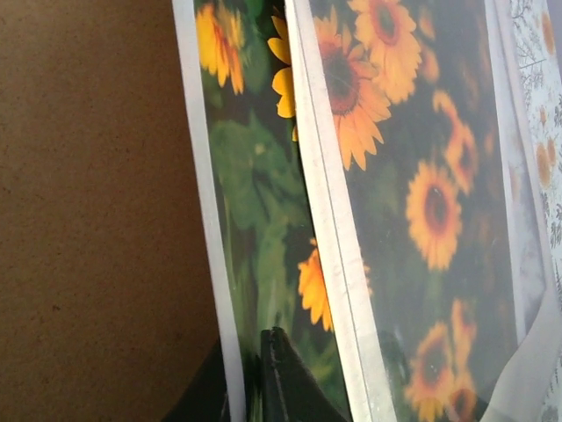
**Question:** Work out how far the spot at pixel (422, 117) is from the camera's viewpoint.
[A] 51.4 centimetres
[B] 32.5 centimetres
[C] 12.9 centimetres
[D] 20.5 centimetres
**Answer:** D

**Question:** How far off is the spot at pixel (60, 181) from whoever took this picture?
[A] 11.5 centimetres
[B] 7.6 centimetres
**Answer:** B

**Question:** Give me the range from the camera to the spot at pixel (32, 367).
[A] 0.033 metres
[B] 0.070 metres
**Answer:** B

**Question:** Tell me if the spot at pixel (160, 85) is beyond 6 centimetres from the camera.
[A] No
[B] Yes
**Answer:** B

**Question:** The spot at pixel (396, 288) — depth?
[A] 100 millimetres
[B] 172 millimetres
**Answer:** B

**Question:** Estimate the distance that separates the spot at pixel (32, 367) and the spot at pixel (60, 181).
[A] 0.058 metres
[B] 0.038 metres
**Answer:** B

